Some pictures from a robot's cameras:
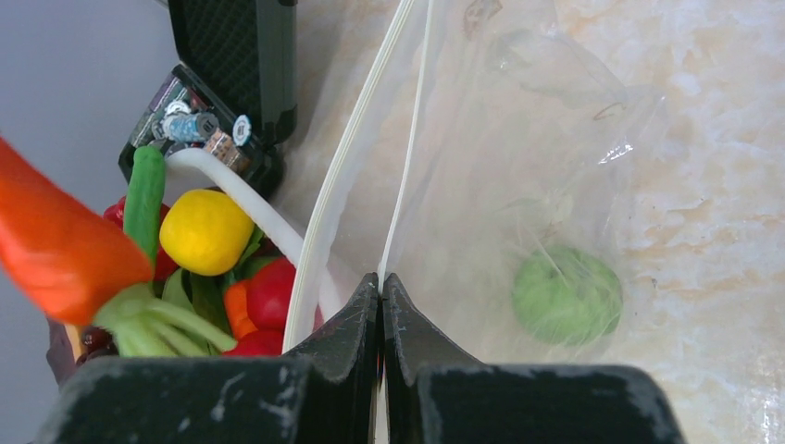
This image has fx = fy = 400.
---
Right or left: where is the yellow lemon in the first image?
left
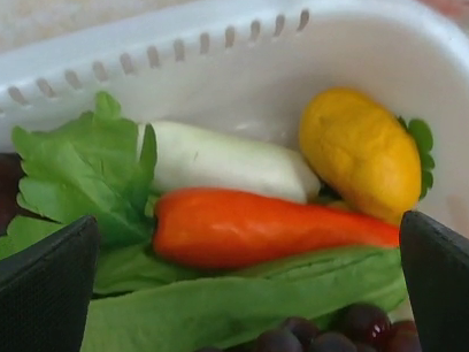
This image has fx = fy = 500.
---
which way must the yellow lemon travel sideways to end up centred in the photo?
left
